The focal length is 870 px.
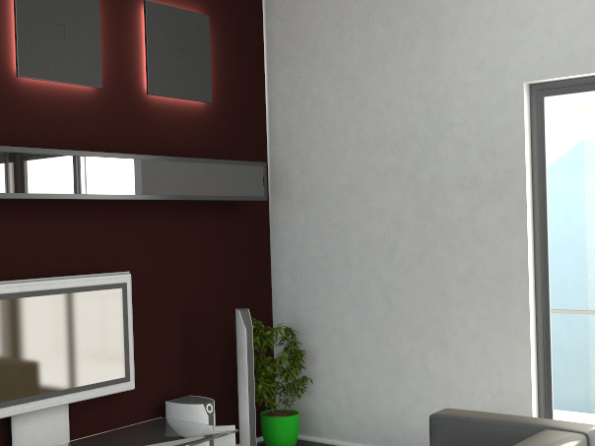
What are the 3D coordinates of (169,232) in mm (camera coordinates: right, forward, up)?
(-947, 6442, -73)

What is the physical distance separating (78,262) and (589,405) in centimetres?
355

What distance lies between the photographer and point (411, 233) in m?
6.60

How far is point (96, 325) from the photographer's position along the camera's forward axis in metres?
5.60

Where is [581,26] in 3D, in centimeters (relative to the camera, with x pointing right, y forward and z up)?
(185, 583, 129)

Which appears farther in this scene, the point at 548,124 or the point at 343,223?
the point at 343,223

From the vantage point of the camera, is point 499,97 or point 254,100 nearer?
point 499,97

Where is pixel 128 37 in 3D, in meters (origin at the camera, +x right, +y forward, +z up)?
(-1.20, 6.17, 1.31)

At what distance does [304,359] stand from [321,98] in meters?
2.14

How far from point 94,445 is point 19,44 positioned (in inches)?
100

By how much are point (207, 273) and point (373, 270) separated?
1292 millimetres

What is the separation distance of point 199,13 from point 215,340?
2.53 metres

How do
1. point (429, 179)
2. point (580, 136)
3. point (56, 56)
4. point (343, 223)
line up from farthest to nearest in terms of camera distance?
1. point (343, 223)
2. point (429, 179)
3. point (580, 136)
4. point (56, 56)

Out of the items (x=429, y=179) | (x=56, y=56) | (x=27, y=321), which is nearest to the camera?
(x=27, y=321)

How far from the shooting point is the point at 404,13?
6.61 m

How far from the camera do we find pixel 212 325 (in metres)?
6.78

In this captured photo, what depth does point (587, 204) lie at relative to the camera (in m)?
5.93

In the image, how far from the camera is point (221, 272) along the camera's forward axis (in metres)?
6.89

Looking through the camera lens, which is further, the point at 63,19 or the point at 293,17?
the point at 293,17

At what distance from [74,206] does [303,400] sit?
2657 mm

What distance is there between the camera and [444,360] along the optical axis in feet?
21.2

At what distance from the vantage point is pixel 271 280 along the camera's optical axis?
291 inches

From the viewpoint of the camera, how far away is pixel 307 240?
7170mm
